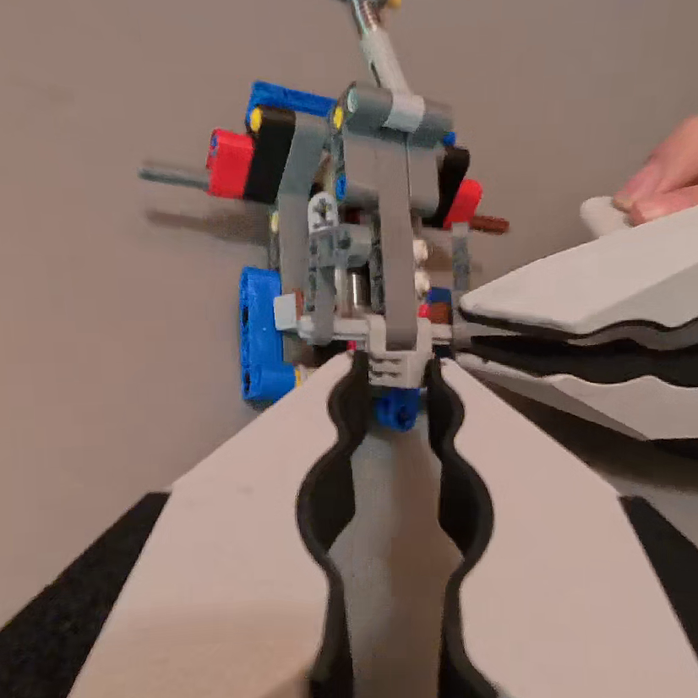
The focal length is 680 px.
Who's closer to the camera, the spot at pixel x=344, y=345 or the spot at pixel x=564, y=203? Reply in plain English.

The spot at pixel x=344, y=345 is closest.

Now find how far the brick model located at x=361, y=231 is from the spot at pixel x=226, y=42. Reply in plain English.

About 4.0 inches apart.

Find the depth of the brick model located at x=361, y=231. Reply in plain English.

Approximately 6.1 inches.

the depth at the spot at pixel x=415, y=270? Reply in plain English.

It's about 6.2 inches away.

Measured from the camera, is the spot at pixel x=125, y=12 farther than the spot at pixel x=215, y=315? Answer yes or no.

yes

